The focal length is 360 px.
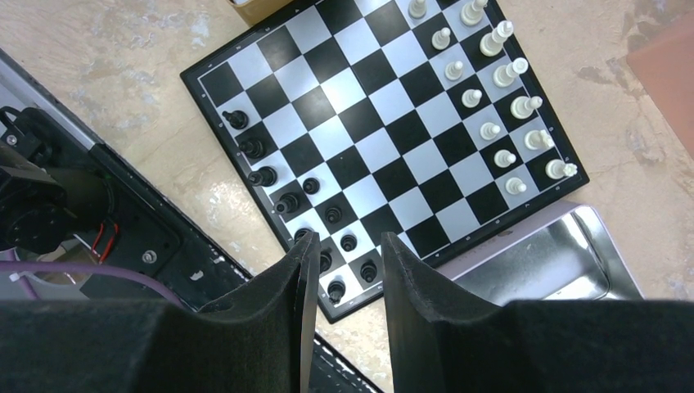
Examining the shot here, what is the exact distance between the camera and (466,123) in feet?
1.069

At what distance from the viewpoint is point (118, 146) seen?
355mm

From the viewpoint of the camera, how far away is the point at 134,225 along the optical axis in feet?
1.155

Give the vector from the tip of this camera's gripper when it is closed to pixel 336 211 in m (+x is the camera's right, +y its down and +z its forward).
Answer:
(-0.014, -0.006, 0.184)

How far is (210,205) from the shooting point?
359 millimetres

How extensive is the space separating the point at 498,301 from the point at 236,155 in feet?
0.977

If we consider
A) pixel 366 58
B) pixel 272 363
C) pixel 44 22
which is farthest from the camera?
pixel 44 22

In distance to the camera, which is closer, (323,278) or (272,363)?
(272,363)

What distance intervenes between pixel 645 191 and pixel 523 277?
144 mm

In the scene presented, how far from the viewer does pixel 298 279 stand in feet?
0.312

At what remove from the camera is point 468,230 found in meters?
0.337

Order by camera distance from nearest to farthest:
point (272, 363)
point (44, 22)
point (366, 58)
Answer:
point (272, 363) < point (366, 58) < point (44, 22)

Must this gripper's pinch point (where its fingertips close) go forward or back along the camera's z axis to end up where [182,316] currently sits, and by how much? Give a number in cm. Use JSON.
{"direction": "back", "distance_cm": 11.3}

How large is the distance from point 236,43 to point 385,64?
0.138 metres

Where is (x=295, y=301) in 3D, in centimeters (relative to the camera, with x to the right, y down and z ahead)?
(-1.5, 2.5, 8.9)

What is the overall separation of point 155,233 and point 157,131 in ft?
0.335

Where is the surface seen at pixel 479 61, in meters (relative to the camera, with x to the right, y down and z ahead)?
(0.114, -0.127, 0.320)

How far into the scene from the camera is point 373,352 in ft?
1.214

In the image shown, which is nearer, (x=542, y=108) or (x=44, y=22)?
(x=542, y=108)

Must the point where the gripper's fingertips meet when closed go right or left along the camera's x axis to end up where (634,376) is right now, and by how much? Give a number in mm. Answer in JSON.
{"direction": "right", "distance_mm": 25}

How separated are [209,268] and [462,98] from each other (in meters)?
0.298

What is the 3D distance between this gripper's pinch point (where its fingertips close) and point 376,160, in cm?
19.2

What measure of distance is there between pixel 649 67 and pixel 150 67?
467mm

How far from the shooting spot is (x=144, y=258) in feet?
1.147

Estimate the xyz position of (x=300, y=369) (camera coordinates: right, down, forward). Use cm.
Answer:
(-1.4, 4.4, 9.3)

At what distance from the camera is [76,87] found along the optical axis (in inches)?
13.78
